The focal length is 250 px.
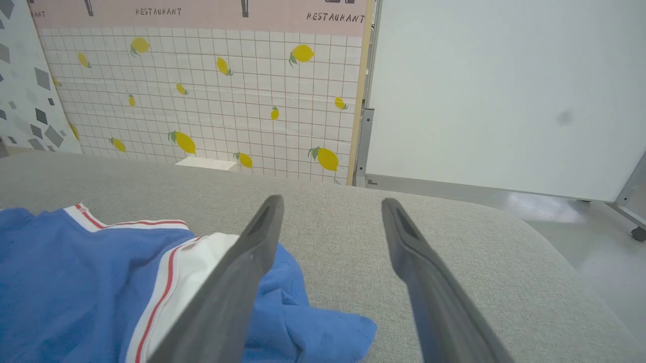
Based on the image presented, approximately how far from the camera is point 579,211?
1.12m

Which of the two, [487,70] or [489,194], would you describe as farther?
[489,194]

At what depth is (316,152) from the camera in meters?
0.95

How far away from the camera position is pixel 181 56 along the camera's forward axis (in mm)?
868

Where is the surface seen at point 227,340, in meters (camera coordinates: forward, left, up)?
(0.062, 0.024, -0.040)

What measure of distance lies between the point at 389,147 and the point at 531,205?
0.72 meters

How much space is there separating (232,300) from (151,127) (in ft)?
3.94

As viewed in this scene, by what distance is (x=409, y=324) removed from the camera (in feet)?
0.70

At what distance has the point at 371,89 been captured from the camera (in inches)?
38.80

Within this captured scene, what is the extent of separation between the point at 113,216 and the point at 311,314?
0.30 meters

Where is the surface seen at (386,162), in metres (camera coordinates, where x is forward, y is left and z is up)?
(1.111, -0.286, 0.077)

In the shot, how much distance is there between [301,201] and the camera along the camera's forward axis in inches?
15.17

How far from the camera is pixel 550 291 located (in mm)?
251

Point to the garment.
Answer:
(76, 272)

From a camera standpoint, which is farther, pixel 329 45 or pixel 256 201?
pixel 329 45

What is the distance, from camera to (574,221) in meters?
1.07

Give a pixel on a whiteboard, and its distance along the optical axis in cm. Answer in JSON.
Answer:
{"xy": [504, 91], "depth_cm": 91.7}

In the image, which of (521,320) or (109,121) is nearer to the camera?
(521,320)

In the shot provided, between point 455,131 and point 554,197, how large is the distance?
58.8 centimetres
